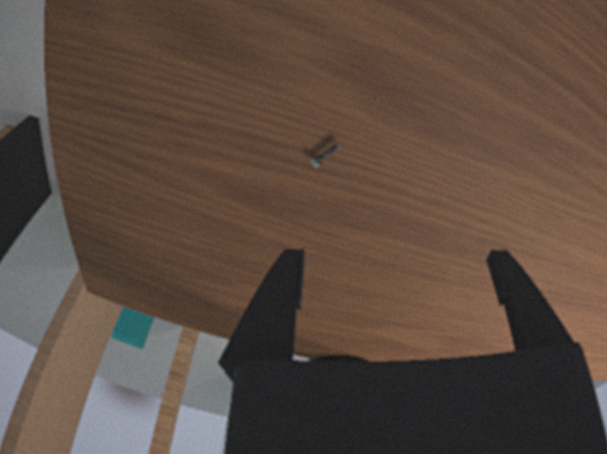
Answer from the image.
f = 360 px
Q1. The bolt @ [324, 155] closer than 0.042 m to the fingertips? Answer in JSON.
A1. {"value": false}

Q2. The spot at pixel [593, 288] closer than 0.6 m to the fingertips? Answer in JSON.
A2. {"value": true}

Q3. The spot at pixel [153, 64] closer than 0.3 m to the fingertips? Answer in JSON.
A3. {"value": true}

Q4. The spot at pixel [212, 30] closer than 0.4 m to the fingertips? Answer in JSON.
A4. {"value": true}

